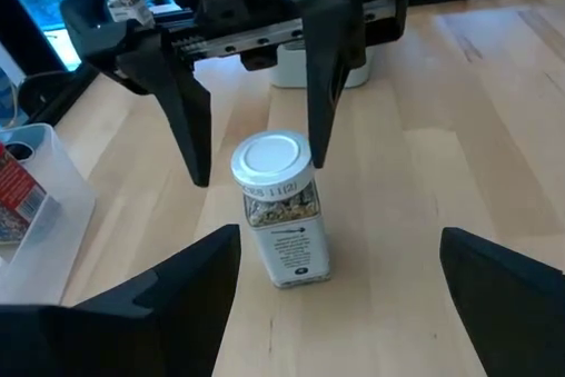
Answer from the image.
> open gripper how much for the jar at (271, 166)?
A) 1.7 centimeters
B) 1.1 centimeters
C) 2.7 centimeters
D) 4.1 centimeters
D
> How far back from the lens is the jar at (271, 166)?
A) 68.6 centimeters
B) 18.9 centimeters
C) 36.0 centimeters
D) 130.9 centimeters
B
